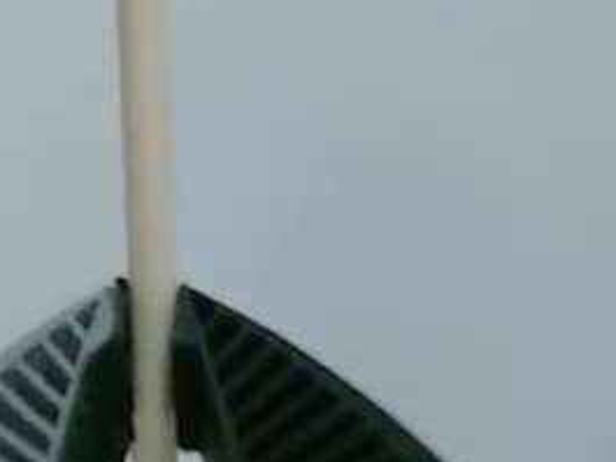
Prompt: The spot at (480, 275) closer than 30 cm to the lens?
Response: no

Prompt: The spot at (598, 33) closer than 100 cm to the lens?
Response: yes

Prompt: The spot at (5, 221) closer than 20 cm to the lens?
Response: no

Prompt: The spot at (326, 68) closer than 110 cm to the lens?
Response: yes

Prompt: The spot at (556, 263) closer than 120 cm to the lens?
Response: yes

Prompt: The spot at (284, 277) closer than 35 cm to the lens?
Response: no

